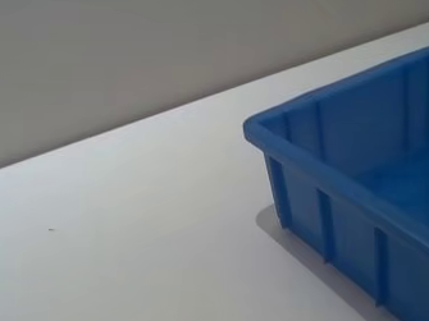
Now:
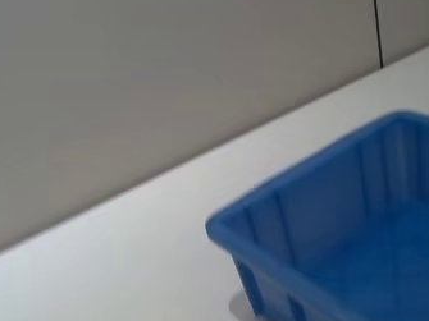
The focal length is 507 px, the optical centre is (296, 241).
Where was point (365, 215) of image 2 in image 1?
[403, 146]
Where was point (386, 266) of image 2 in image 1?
[419, 194]
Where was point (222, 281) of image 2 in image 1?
[251, 197]
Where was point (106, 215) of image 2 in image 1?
[143, 132]
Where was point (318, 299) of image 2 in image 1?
[350, 189]
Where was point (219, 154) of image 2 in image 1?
[260, 86]
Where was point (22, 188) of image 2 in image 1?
[64, 96]
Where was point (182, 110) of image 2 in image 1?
[228, 37]
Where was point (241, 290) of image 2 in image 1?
[270, 204]
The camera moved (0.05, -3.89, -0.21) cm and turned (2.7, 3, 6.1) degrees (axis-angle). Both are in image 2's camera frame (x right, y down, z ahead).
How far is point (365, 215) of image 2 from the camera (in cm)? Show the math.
Match in image 1: (403, 146)
Lens distortion: small
Without the rotation = (403, 146) rotated by (-2.7, -3, -6.1) degrees = (366, 162)
Disparity in y = 162 − 215 = -53 px
Pixels from centre = 162 − 241 = -79 px
Depth = (focal length × move down − pixels from centre × move ahead) ÷ disparity = (507 × (-3.89) − (-79) × (-0.21)) ÷ (-53) = (-1972.23 − 16.59) ÷ (-53) = -1988.82 ÷ (-53) = 37.5 cm
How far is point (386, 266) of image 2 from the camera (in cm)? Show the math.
Match in image 1: (419, 194)
Lens distortion: small
Without the rotation = (419, 194) rotated by (-2.7, -3, -6.1) degrees = (387, 207)
Disparity in y = 207 − 266 = -59 px
Pixels from centre = 207 − 241 = -34 px
Depth = (focal length × move down − pixels from centre × move ahead) ÷ disparity = (507 × (-3.89) − (-34) × (-0.21)) ÷ (-59) = (-1972.23 − 7.14) ÷ (-59) = -1979.37 ÷ (-59) = 33.5 cm
